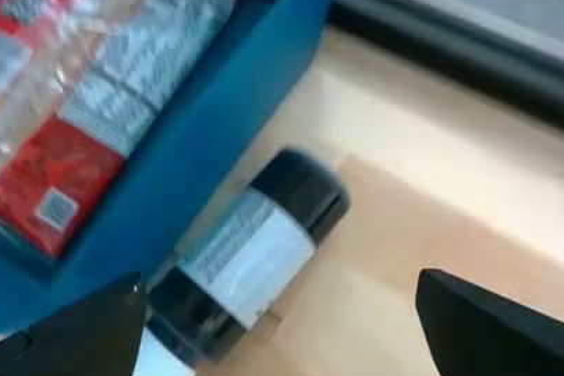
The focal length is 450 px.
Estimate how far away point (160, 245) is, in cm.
17.2
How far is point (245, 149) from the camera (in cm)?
19.6
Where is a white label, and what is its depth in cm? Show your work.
Pixel: (244, 262)
Edges: (212, 297), (287, 214)
Size in the image = √((287 - 212)² + (297 - 214)²) = 112 px
Physical size ≈ 3.7 cm
Depth = focal length × physical size / size in the image = 450 × 3.7 / 112 = 14.9 cm
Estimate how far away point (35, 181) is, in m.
0.189
